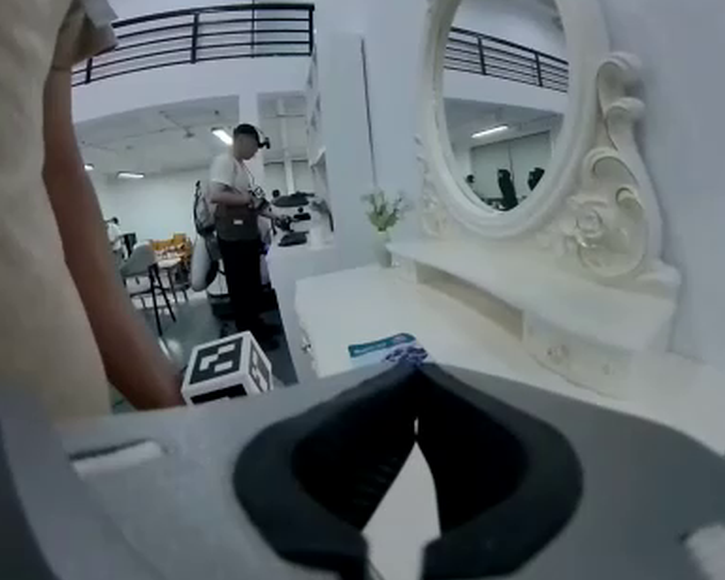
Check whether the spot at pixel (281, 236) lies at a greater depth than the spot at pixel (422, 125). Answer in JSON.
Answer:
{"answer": true}
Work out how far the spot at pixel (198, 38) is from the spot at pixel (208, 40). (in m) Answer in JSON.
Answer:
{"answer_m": 0.15}
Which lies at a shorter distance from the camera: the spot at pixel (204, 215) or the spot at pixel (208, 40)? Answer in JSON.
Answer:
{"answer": "spot at pixel (204, 215)"}
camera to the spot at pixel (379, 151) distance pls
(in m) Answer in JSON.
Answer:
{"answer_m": 1.29}
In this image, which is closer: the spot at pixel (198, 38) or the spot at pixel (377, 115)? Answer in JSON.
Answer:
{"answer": "spot at pixel (377, 115)"}
